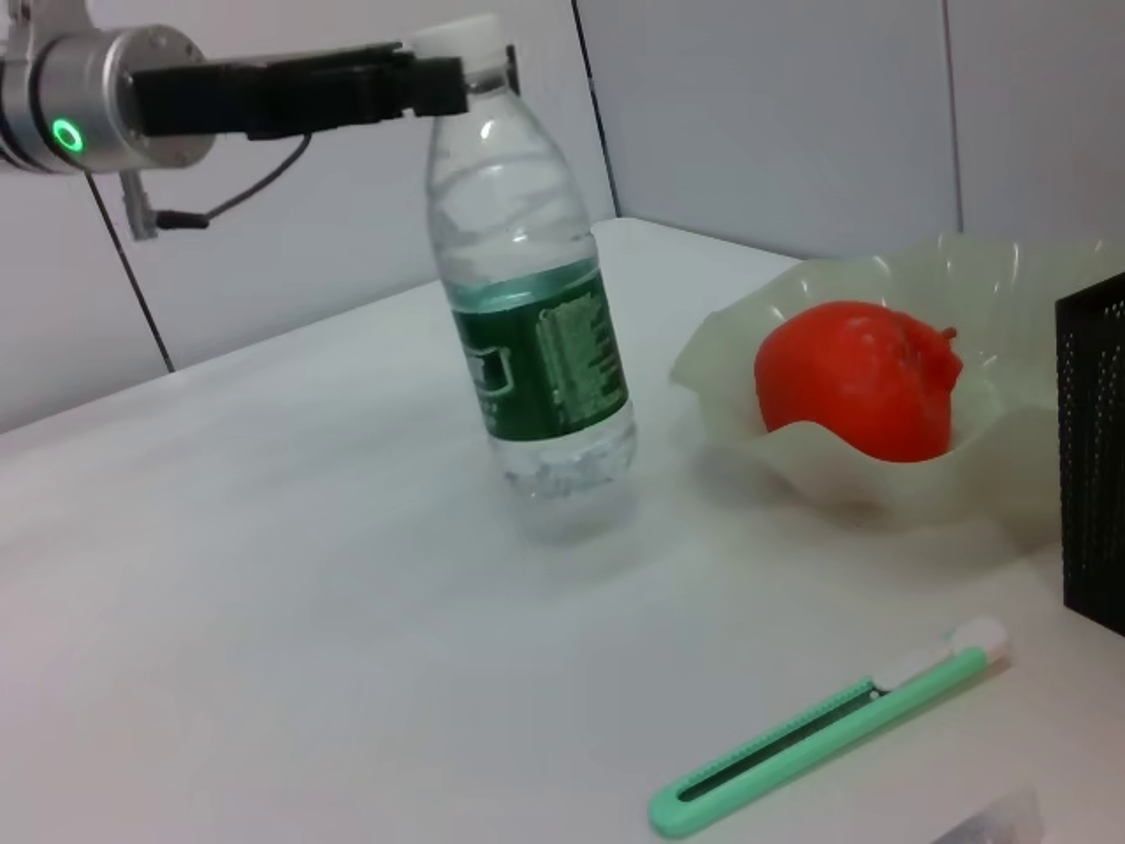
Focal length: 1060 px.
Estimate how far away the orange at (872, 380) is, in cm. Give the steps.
Physical span ≈ 8.3 cm
Edges: (759, 351), (951, 401)
Span in pixels = √((951 - 759)² + (401 - 351)²) = 198 px
Distance = focal length · physical span / span in pixels = 1060 · 8.3 / 198 = 44.4 cm
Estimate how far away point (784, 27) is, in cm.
66.1
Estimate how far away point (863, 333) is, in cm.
43.1
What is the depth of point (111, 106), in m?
0.408
